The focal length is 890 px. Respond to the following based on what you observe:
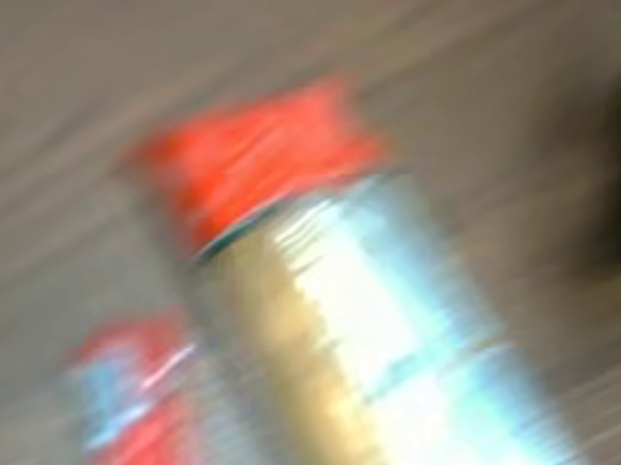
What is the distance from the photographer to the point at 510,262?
0.398 m

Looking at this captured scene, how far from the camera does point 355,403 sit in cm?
30.8

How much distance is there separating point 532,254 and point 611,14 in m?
0.178

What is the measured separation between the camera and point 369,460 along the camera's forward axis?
0.299 metres

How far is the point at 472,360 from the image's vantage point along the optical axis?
36.5cm

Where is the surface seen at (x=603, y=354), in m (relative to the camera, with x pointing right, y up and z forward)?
(0.124, -0.053, 0.381)

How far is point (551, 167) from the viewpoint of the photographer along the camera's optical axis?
43.5 cm

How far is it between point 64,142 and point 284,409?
0.157 meters

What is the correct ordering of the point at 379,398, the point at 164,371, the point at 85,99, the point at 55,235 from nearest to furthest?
the point at 379,398 < the point at 164,371 < the point at 55,235 < the point at 85,99

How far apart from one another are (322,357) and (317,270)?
34mm

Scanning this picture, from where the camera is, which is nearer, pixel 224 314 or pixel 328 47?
pixel 224 314

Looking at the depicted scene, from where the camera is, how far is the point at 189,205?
0.356m

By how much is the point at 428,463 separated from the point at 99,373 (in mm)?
124

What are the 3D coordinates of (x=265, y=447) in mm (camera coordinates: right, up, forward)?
(-17, -80, 324)

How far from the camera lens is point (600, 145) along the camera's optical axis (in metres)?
0.449

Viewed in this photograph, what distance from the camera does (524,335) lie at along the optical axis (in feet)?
1.238

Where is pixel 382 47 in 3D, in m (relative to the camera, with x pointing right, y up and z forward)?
(0.035, 0.092, 0.456)

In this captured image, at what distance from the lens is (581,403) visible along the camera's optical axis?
365 millimetres

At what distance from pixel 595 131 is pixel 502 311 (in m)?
0.125

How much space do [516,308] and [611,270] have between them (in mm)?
55

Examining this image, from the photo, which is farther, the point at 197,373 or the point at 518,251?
the point at 518,251

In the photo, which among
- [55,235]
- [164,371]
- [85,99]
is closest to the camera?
[164,371]

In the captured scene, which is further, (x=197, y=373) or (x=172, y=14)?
(x=172, y=14)
